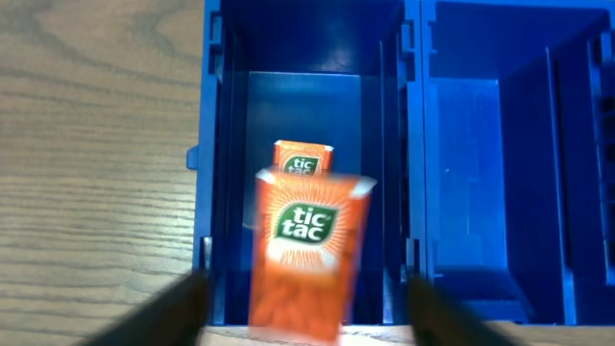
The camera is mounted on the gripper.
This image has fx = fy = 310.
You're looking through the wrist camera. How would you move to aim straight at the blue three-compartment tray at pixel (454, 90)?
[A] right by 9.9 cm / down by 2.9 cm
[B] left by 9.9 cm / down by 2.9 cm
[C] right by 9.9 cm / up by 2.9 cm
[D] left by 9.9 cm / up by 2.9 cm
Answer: C
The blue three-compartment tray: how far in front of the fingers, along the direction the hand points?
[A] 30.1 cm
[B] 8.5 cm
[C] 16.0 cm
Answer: C
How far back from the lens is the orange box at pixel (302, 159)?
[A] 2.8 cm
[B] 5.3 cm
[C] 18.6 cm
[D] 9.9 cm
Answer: C
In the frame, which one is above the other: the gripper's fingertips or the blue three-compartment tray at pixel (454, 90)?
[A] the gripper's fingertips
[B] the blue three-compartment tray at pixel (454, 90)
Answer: B
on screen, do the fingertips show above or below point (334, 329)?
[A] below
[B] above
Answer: B
